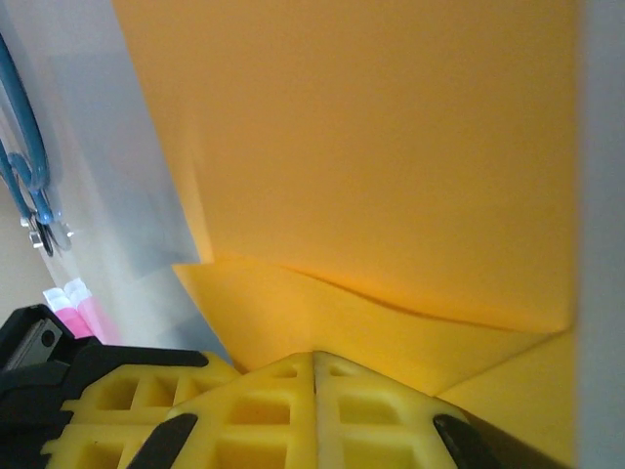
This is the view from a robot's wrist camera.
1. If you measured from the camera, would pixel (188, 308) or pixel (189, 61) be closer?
pixel (189, 61)
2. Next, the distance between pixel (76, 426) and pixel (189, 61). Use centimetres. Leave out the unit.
9.8
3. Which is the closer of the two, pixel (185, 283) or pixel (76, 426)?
pixel (76, 426)
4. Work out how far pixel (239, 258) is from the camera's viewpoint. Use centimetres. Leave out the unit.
10.1
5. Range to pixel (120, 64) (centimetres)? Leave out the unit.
11.4
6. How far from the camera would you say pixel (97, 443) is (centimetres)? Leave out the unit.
9.8
